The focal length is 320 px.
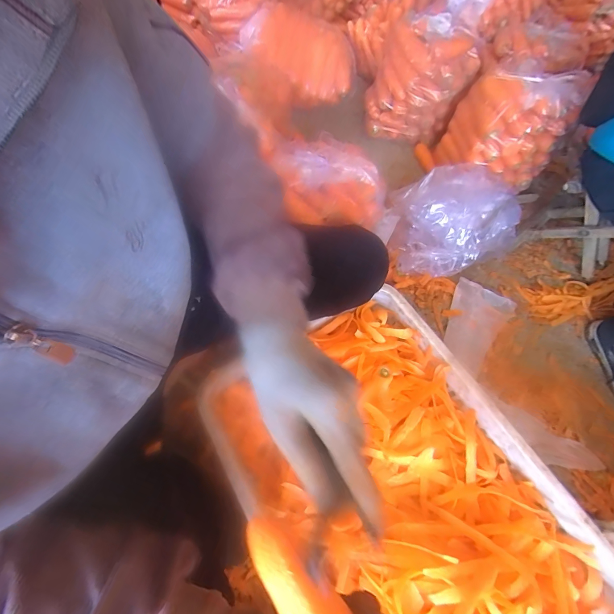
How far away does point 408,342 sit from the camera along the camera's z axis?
55.5cm

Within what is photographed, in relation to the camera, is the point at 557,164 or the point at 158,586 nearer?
the point at 158,586

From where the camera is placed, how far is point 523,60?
821mm

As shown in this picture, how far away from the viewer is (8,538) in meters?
0.21

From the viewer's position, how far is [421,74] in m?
0.86

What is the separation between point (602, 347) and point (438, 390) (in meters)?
0.55

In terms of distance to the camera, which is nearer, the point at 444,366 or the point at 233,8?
the point at 444,366

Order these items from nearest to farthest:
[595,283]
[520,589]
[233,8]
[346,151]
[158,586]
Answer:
1. [158,586]
2. [520,589]
3. [346,151]
4. [595,283]
5. [233,8]

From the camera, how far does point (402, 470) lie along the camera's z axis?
1.475ft

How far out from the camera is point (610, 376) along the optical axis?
0.75 meters

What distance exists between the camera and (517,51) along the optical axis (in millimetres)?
836

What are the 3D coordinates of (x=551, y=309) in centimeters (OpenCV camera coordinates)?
(63.5, 0.6, 84.0)

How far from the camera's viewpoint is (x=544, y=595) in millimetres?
388

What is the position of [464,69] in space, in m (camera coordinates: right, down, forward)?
(0.417, -0.630, 0.856)

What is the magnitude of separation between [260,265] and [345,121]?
1.01 meters

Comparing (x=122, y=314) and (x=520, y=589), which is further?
(x=520, y=589)

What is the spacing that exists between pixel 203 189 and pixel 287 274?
111 millimetres

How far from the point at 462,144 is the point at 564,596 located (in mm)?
974

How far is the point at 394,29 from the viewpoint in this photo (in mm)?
921

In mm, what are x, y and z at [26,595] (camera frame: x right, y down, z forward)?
(-170, 176, 196)

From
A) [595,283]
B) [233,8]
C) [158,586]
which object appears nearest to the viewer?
[158,586]

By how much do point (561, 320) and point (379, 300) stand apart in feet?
1.93

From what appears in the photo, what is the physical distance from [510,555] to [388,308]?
365mm
